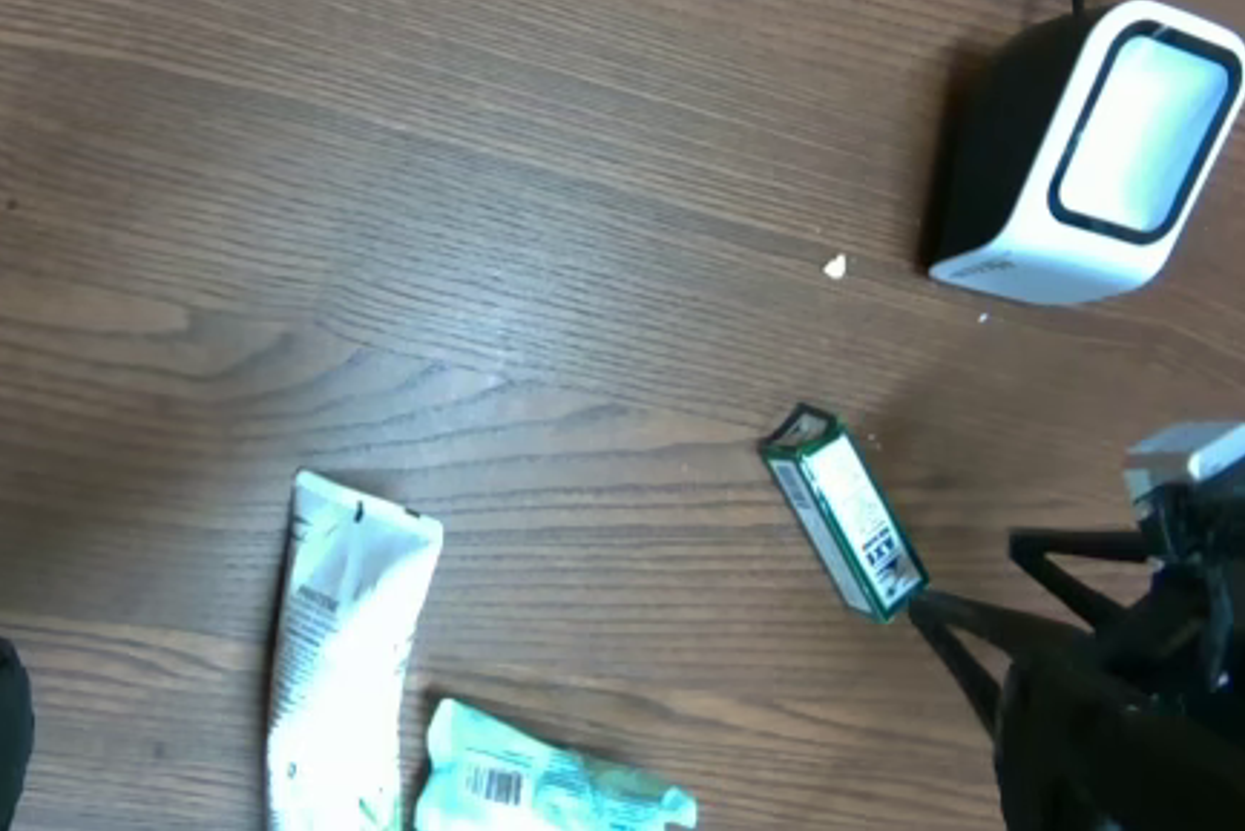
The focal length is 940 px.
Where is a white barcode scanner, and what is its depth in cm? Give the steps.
Location: (1102, 113)
Endpoints: (1016, 296), (1151, 1)
Apparent size = sqrt((1151 - 1016)^2 + (296 - 1)^2) = 324 px
True size ≈ 13.4 cm
Distance from the camera = focal length * true size / apparent size = 940 * 13.4 / 324 = 38.9 cm
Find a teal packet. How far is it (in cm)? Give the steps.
Location: (533, 809)
Endpoints: (426, 786), (693, 823)
Apparent size = sqrt((693 - 426)^2 + (823 - 786)^2) = 270 px
True size ≈ 11.0 cm
Distance from the camera = focal length * true size / apparent size = 940 * 11.0 / 270 = 38.3 cm
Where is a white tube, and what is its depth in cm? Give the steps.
Location: (366, 544)
Endpoints: (273, 671), (402, 686)
Apparent size = sqrt((402 - 273)^2 + (686 - 671)^2) = 130 px
True size ≈ 4.7 cm
Distance from the camera = focal length * true size / apparent size = 940 * 4.7 / 130 = 34.0 cm
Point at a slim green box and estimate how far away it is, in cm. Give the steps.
Location: (820, 470)
Endpoints: (789, 418), (897, 608)
Apparent size = sqrt((897 - 789)^2 + (608 - 418)^2) = 219 px
True size ≈ 9.8 cm
Distance from the camera = focal length * true size / apparent size = 940 * 9.8 / 219 = 42.1 cm
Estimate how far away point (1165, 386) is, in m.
0.499
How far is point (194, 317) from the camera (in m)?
0.359
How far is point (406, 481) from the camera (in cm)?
38.4
